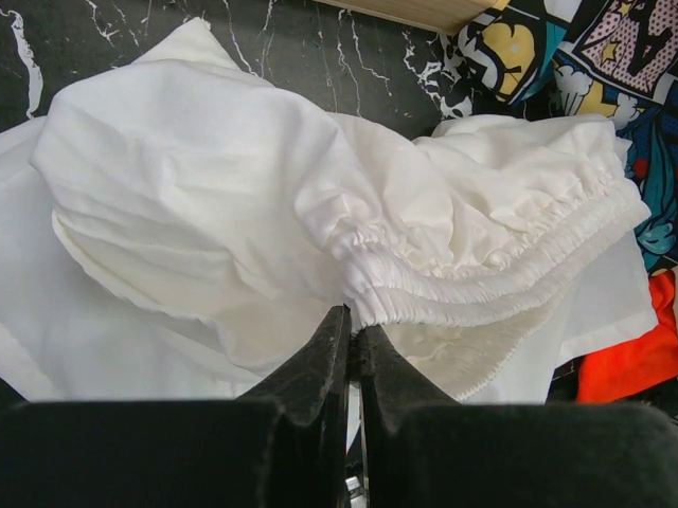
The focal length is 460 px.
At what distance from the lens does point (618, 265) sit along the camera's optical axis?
0.38 metres

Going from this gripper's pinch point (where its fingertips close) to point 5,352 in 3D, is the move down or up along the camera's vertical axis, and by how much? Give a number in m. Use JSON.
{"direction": "down", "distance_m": 0.033}

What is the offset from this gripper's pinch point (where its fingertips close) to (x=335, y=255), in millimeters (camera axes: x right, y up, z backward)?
(-6, 19, -2)

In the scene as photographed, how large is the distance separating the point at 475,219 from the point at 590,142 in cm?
12.9

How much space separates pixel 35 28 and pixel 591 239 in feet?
1.01

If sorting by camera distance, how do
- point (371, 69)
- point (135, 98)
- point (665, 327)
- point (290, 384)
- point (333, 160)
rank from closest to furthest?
1. point (290, 384)
2. point (333, 160)
3. point (135, 98)
4. point (371, 69)
5. point (665, 327)

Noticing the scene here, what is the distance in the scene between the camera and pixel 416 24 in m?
0.30

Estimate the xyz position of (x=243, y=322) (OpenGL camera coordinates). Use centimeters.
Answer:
(-4.1, -2.9, -20.0)

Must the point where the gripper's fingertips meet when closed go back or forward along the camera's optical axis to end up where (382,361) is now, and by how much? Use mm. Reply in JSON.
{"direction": "back", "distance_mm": 55}

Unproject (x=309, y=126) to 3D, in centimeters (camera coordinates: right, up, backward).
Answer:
(-1.1, 4.9, -17.8)

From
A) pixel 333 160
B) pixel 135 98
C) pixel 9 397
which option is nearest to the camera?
pixel 333 160

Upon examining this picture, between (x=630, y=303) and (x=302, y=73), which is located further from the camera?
(x=630, y=303)

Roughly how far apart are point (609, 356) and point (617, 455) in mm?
445

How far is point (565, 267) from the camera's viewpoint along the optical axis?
0.22 m

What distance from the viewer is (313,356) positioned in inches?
3.82

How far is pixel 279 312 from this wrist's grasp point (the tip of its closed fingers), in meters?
0.05

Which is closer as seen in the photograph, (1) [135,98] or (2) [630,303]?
(1) [135,98]

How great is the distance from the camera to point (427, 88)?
31.9cm

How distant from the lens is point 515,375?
336mm

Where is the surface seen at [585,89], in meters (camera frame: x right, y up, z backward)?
(0.172, 0.115, -0.309)

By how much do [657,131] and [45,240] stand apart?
0.44 meters

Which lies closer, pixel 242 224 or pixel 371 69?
pixel 242 224

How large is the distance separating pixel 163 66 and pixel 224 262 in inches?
3.33

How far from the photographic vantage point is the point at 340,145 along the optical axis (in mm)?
172

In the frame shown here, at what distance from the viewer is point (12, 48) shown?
0.24m

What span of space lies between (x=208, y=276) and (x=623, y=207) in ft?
0.74

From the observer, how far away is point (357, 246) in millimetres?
148
